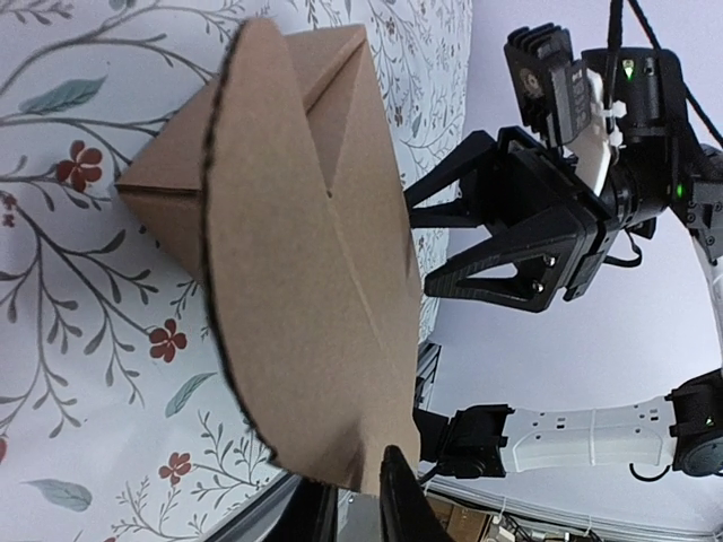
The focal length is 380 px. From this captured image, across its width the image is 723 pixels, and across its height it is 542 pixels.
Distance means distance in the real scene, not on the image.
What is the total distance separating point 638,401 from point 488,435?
369 millimetres

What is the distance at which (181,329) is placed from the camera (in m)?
0.141

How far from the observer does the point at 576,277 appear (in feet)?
0.606

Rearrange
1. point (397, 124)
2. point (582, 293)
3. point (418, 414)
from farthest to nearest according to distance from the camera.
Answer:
point (418, 414) > point (397, 124) > point (582, 293)

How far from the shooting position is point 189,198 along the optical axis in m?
0.089

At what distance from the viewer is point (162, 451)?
13.6 centimetres

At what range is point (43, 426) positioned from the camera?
0.284ft

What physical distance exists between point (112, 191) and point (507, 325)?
0.610m

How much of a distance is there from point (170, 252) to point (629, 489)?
0.825m

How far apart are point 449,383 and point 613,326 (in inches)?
12.08

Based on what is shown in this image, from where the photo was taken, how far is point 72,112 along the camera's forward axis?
84mm

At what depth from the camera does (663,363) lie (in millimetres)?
492

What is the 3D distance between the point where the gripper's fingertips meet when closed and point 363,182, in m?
0.080

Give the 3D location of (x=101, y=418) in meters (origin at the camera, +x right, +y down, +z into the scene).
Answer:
(-0.091, 0.055, 0.108)

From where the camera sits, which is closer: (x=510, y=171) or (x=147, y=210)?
(x=147, y=210)

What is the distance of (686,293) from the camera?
46.5 cm

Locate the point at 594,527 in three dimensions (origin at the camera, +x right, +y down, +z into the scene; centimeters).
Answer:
(47.3, 52.7, 54.4)

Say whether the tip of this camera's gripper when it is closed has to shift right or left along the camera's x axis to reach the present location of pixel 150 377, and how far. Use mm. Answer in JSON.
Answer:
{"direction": "left", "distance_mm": 80}

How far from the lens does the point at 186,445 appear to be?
0.493 feet

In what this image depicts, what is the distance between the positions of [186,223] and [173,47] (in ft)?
0.223

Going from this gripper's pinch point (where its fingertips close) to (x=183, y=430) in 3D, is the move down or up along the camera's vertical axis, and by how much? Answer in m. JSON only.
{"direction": "down", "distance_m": 0.021}

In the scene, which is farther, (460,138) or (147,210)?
(460,138)

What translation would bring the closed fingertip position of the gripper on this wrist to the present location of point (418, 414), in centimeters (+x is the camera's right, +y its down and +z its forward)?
(7.4, 13.5, 35.8)

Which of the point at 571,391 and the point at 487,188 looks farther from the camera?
the point at 571,391

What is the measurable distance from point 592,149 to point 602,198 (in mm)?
38

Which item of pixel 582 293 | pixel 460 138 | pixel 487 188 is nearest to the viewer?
pixel 582 293

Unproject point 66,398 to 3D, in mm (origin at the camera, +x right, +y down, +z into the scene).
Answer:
(-95, 43, 95)
